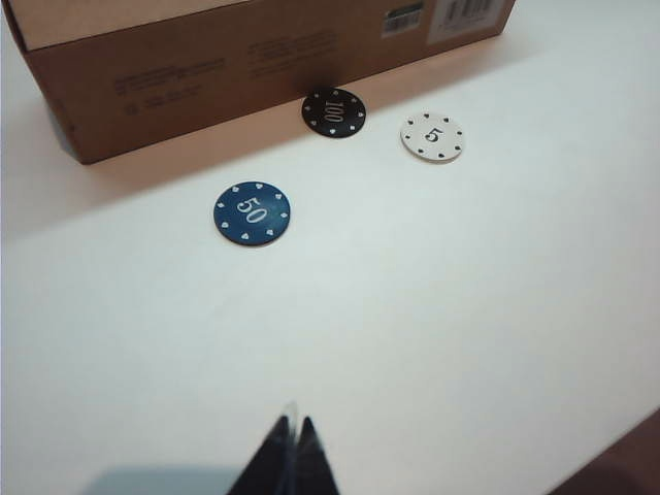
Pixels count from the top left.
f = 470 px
Input: need to line up on the box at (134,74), how much each way
Output: Left 8.8 centimeters, then up 4.4 centimeters.
Input: Could you estimate how far the box is from the camera?
Output: 22.1 centimeters.
